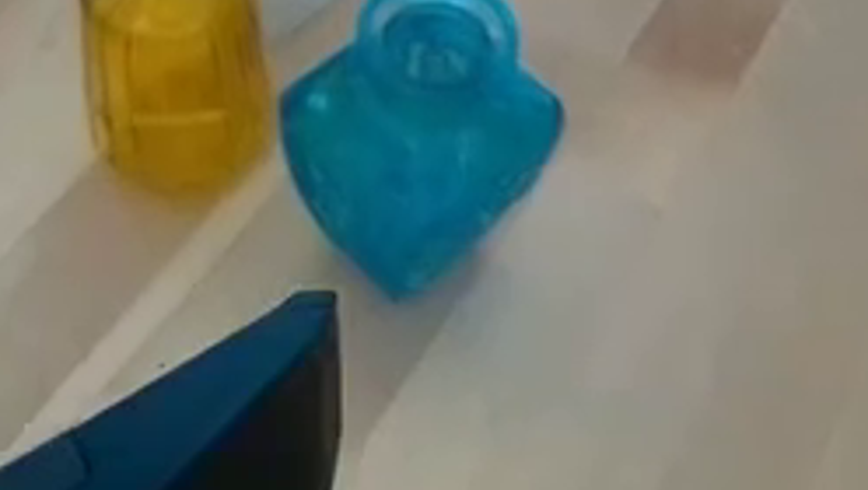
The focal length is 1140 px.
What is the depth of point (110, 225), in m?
0.407
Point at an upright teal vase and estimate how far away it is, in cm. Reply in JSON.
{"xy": [425, 131], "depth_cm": 33.3}
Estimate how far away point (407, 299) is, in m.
0.411
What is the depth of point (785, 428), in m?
0.416
